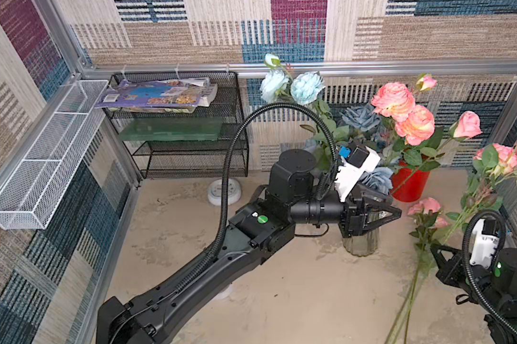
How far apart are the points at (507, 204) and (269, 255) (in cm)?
92.0
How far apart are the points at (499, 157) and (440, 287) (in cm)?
27.0
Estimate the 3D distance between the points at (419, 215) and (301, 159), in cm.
63.3
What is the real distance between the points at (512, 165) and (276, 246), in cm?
49.3
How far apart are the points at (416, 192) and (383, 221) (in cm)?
60.3
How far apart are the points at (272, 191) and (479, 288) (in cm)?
40.8
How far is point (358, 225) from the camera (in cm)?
57.2
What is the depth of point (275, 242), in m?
0.54
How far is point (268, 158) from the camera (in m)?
1.23
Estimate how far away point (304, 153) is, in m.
0.55
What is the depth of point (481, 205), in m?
0.72
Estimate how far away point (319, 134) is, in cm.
79.2
